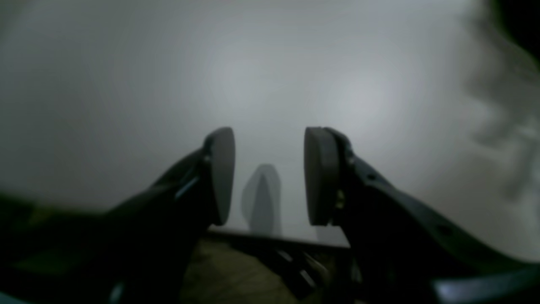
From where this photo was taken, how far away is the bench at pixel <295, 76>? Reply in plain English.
The depth is 16.8 cm.
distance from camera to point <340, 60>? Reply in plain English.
I'd estimate 16.9 cm.
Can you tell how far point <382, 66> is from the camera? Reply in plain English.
Approximately 16.9 cm.
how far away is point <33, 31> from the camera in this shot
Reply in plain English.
Point <33, 31> sits about 16.8 cm away.
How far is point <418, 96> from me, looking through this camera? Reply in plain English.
About 16.7 cm.
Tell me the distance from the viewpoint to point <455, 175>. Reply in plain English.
Around 16.1 cm.
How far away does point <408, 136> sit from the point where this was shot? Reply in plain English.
I'd estimate 16.5 cm.
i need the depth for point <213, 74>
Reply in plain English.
The camera is 16.7 cm from point <213, 74>.
